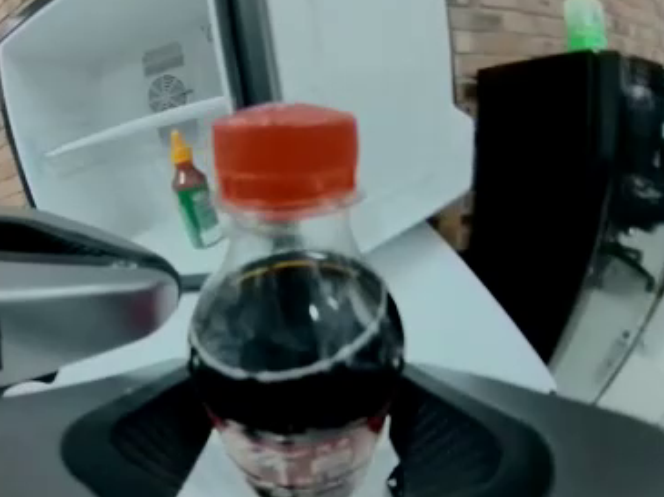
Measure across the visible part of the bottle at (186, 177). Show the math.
True size: about 17.5 cm
Edges: (171, 133), (210, 245)
Size in the image = sqrt((210 - 171)^2 + (245 - 133)^2) = 119 px
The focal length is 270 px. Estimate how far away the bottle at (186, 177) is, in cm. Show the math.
Depth = focal length * true size / size in the image = 270 * 17.5 / 119 = 39.7 cm
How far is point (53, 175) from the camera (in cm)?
37.2
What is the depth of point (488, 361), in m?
0.220
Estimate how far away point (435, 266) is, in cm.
37.2
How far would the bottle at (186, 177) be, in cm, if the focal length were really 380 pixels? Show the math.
Depth = focal length * true size / size in the image = 380 * 17.5 / 119 = 55.9 cm
